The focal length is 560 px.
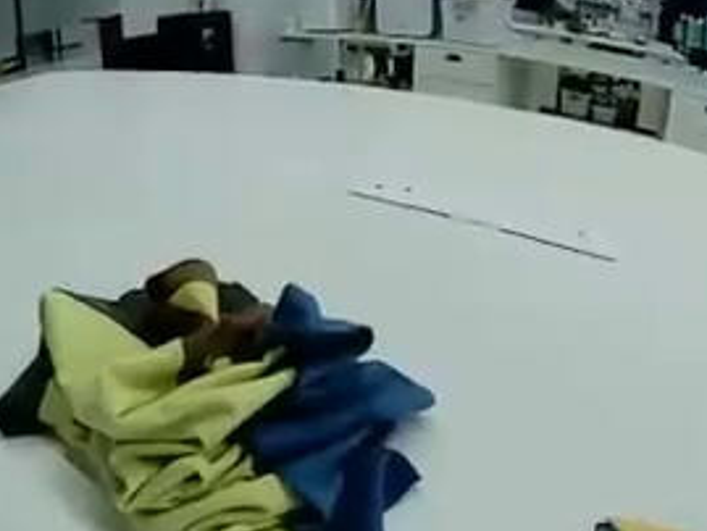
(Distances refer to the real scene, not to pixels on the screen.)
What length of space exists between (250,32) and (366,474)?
267.3cm

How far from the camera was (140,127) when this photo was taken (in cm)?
88.7

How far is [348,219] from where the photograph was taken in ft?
1.813

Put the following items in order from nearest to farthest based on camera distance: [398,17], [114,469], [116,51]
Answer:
[114,469]
[398,17]
[116,51]

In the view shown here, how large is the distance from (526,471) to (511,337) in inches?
4.93

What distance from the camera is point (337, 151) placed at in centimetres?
76.3

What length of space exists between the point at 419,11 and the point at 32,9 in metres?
4.507

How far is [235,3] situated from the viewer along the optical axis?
8.136 ft

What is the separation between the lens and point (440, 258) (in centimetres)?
48.4

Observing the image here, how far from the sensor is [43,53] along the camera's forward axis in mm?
4784

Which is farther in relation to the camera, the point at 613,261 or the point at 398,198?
the point at 398,198

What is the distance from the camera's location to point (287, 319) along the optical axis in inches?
10.32

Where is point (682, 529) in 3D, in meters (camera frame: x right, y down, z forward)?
(0.178, 0.135, 0.230)

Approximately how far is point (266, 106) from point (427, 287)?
27.71 inches

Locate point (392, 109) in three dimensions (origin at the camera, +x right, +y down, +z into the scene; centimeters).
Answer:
(8.0, -29.4, 102.3)

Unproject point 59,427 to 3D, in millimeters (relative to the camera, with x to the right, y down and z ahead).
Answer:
(-160, 91, 267)

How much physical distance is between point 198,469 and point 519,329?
0.261 m

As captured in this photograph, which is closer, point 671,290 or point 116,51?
point 671,290

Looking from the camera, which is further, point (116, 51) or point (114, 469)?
point (116, 51)

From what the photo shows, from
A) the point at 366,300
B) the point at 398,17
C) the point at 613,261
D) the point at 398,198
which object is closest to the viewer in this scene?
the point at 366,300

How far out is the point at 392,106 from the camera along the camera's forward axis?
3.413 feet

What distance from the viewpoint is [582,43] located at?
12.912 feet

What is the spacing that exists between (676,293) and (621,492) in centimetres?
26.1
